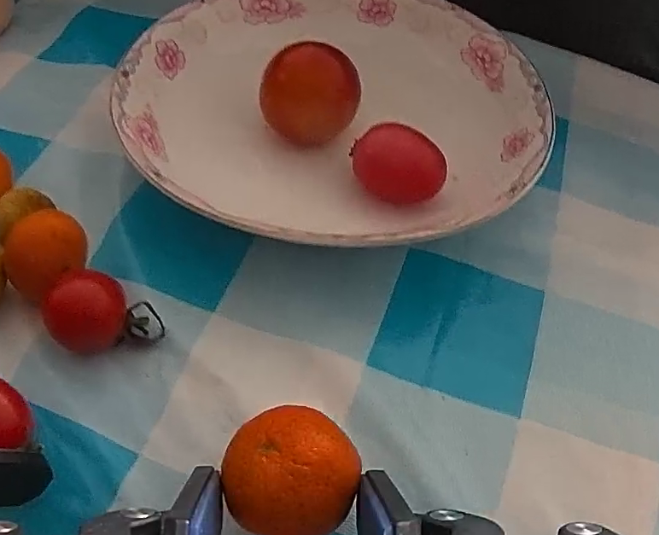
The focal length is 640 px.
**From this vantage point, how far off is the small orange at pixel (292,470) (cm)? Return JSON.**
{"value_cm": 12.9}

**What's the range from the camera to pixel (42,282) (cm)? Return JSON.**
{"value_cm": 19.6}

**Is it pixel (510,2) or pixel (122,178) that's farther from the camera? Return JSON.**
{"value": "pixel (510,2)"}

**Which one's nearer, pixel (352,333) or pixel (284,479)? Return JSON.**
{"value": "pixel (284,479)"}

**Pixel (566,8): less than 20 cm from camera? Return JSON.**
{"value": false}

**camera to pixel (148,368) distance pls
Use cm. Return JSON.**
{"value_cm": 19.8}

